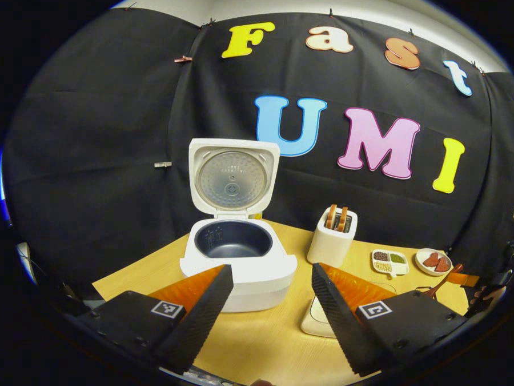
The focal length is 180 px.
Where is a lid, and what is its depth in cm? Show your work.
Pixel: (232, 164)
Opposite edges: (189, 177), (274, 179)
Size in the image = √((274 − 189)² + (179 − 177)²) = 85 px
Actual size ≈ 24.2 cm
Depth = focal length × actual size ÷ size in the image = 180 × 24.2 ÷ 85 = 51.2 cm
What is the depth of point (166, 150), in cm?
91.3
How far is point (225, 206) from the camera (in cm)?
53.9
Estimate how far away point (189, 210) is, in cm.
100.3
